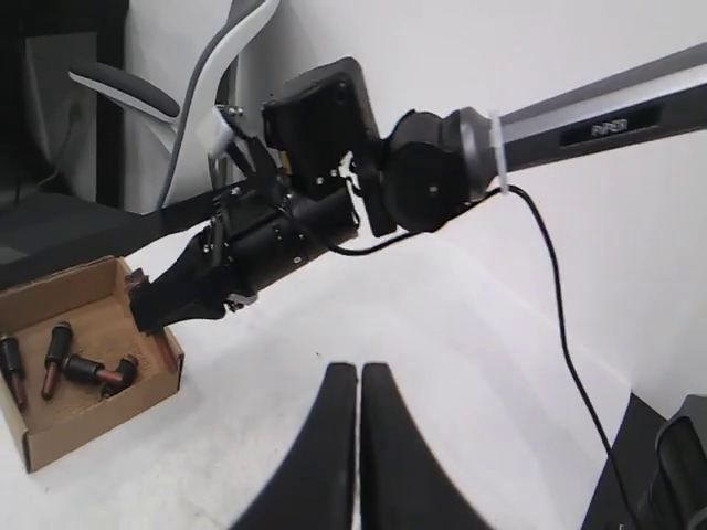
How far is point (109, 88) from me, looking through this camera, in millimetres? Number only. -> 790
Range to point (171, 275), in millimetres? Number only. -> 404
From the camera, how far is point (380, 506), in millimetres? Number only. -> 76
